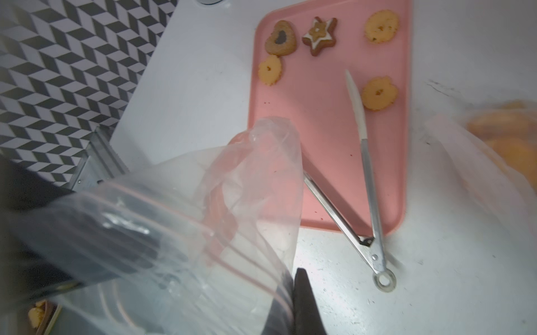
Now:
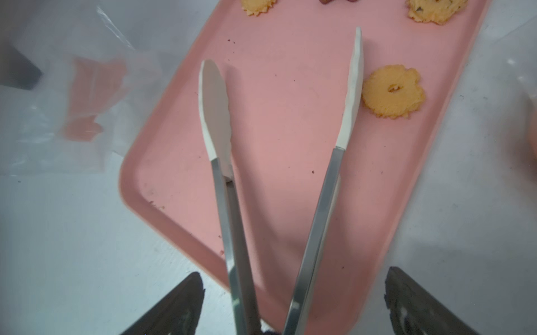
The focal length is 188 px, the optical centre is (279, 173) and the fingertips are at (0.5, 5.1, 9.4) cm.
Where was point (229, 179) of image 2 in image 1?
[310, 180]
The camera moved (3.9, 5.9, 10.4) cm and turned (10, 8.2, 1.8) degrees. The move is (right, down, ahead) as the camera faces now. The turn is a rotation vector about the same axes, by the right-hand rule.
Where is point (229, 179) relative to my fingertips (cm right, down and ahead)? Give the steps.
Match in image 1: (310, 180)
Lens distortion: small
Without the rotation = (310, 180) rotated by (-10, -8.2, -1.8) degrees = (284, 213)
Disparity in x = 284 - 229 = 55 px
Pixels from centre = 284 - 279 = 5 px
Depth = (focal length × move right - pixels from centre × move ahead) / disparity = (188 × 3.9 - 5 × 10.4) / 55 = (733.2 - 52) / 55 = 681.2 / 55 = 12.4 cm
Right of the camera = (x - centre x) × depth / focal length = (229 - 279) × 12.4 / 188 = -3.3 cm
Down from the camera = (y - centre y) × depth / focal length = (179 - 173) × 12.4 / 188 = 0.4 cm
From the fingertips = (right, down, depth) - fingertips = (-3.3, 0.4, 12.4) - (0.5, 5.1, 9.4) = (-3.8, -4.7, 3.0) cm
Between the fingers? no
